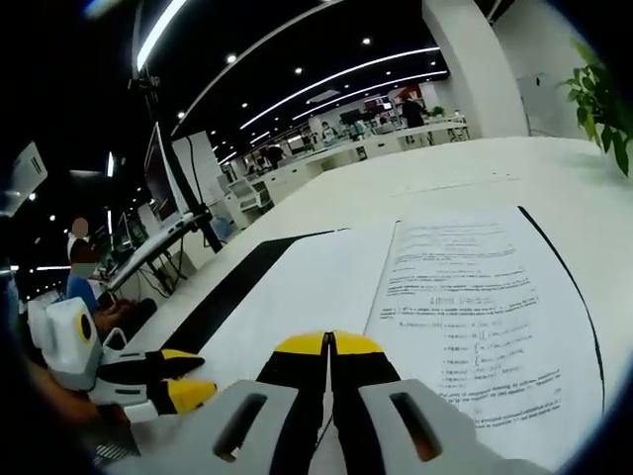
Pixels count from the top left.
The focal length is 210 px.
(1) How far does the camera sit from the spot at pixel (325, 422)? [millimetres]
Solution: It's 97 mm away.
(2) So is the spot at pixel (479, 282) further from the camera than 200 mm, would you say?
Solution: No.
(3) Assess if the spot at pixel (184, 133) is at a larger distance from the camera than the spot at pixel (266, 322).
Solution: Yes.
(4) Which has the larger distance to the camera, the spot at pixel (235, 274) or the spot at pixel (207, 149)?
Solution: My answer is the spot at pixel (207, 149).
